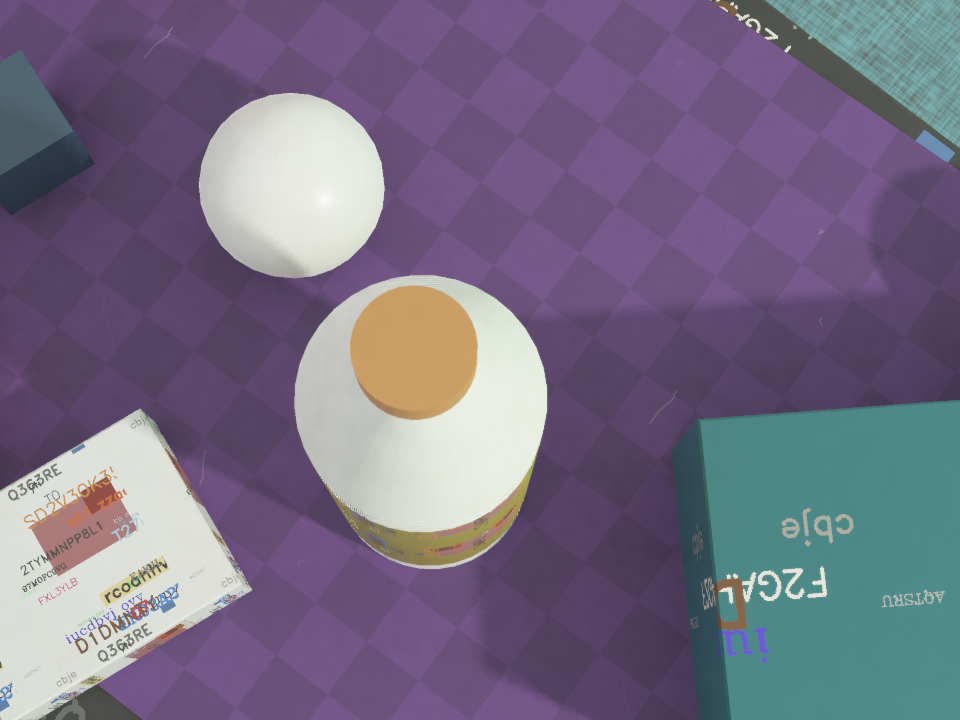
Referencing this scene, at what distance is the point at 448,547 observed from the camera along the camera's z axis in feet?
1.720

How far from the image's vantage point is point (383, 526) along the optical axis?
47.4 cm

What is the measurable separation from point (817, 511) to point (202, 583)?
204 millimetres

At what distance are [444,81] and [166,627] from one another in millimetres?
226

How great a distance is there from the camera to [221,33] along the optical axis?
0.637 metres

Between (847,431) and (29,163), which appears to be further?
(29,163)

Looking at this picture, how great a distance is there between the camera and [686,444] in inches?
22.31

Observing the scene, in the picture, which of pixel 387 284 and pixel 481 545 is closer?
pixel 387 284

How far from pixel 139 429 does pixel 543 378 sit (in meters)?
0.179

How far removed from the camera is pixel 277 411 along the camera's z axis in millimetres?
608

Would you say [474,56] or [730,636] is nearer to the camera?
[730,636]

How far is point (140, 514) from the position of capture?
570mm

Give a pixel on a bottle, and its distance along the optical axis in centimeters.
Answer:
(423, 417), 40.2 centimeters

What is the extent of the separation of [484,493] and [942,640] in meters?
0.170

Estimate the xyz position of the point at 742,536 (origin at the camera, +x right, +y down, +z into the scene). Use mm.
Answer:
(83, 56, 531)

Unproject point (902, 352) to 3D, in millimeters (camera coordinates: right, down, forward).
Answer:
(154, -3, 615)

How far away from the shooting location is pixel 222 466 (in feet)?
1.982

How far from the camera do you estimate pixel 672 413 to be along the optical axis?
609 millimetres
